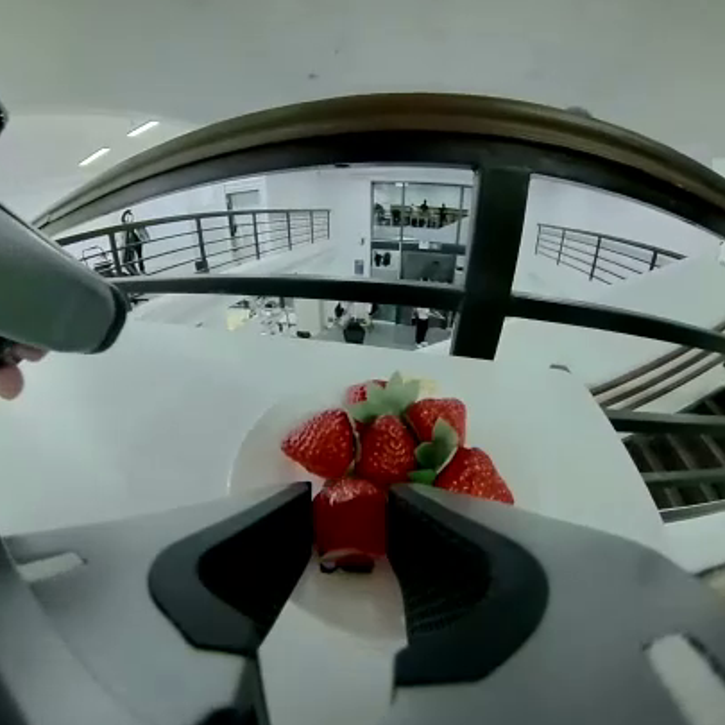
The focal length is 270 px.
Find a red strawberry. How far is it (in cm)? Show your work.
Position in the image: (323, 443)
Opposite edges: (305, 423), (350, 468)
Apparent size = √((350 - 305)² + (468 - 423)²) = 64 px
Real size ≈ 2.8 cm
Depth = focal length · real size / apparent size = 270 · 2.8 / 64 = 11.8 cm
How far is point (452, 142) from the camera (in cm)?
24.2
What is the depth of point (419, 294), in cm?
33.0
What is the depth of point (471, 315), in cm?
30.2
